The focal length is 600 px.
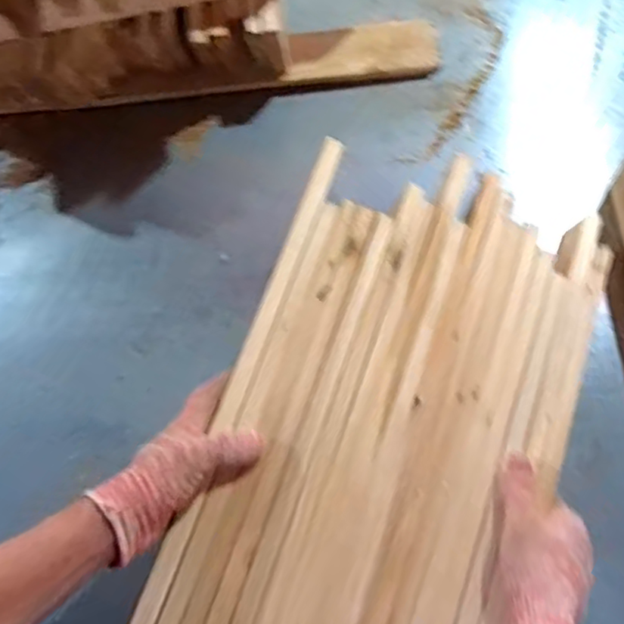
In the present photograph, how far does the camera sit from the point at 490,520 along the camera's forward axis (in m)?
0.547

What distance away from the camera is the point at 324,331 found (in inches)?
23.12

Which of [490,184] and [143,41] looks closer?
[490,184]

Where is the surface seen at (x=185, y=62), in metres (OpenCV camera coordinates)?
(-0.146, -0.298, 0.711)

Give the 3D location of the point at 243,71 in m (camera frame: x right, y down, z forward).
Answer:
(-0.079, -0.294, 0.718)

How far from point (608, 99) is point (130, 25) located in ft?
1.913

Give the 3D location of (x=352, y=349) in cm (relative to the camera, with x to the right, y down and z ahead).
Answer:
(4.3, 3.4, 58.8)

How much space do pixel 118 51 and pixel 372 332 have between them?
1.448 ft

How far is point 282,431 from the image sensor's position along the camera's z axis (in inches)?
22.60

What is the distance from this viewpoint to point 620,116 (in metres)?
0.696

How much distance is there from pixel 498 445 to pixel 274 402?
213 mm

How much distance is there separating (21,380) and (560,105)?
71.1 cm

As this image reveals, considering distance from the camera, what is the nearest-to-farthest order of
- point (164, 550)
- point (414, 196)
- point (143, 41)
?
point (164, 550), point (414, 196), point (143, 41)

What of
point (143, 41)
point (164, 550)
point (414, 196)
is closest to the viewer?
point (164, 550)

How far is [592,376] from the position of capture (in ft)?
2.049

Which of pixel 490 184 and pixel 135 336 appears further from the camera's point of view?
pixel 135 336

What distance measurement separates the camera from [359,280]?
598 mm

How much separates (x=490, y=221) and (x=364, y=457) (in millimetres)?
266

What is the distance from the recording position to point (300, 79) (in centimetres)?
73.4

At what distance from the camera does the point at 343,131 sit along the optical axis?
2.331 feet

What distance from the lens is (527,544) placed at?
1.636ft

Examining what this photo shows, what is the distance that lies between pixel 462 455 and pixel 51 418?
44.0 cm

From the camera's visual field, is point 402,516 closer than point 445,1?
Yes
